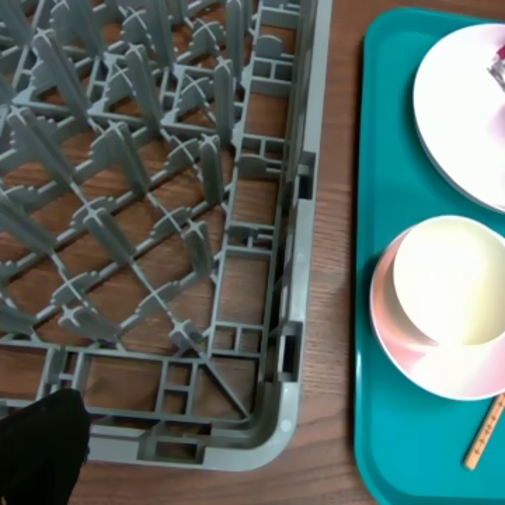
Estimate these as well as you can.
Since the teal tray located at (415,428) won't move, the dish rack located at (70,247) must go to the right in the image to meet it.
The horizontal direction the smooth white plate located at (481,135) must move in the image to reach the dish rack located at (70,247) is left.
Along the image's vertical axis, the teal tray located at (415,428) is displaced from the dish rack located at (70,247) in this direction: down.
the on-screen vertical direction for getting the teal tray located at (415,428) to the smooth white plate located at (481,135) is up
